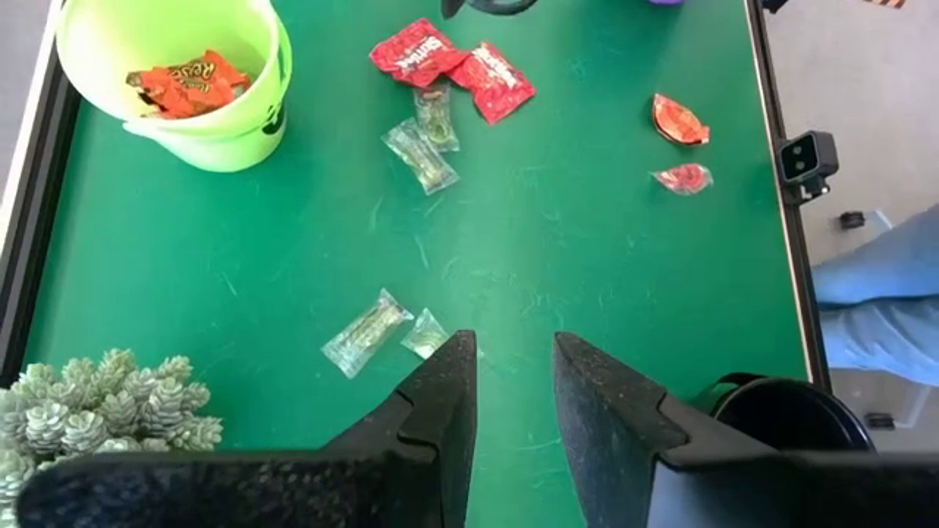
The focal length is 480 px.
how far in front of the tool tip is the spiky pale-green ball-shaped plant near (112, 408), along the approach Roughly 0.134m.
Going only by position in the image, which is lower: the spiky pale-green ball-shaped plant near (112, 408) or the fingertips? In the image, the spiky pale-green ball-shaped plant near (112, 408) appears lower than the fingertips.
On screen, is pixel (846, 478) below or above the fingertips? In the shot, pixel (846, 478) is below the fingertips.
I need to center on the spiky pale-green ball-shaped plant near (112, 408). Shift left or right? Should be left.
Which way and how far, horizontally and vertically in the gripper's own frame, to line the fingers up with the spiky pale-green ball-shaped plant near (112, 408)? You'd move 0.223m to the left and 0.116m down.
